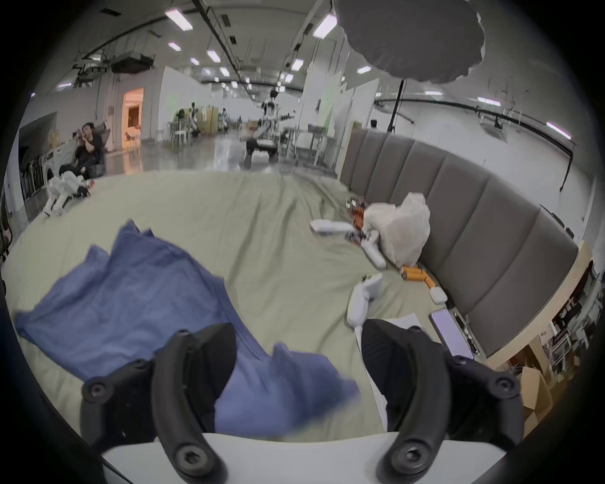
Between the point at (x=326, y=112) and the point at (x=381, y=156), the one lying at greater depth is the point at (x=326, y=112).
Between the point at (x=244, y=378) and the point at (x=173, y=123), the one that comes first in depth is the point at (x=244, y=378).
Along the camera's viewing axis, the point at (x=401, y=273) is 44 cm out.
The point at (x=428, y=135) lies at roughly 497 cm from the camera.
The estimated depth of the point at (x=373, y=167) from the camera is 72 cm.
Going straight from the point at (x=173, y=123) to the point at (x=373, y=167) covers 655 cm.
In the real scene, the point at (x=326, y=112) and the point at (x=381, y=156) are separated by 339 cm, point to point.
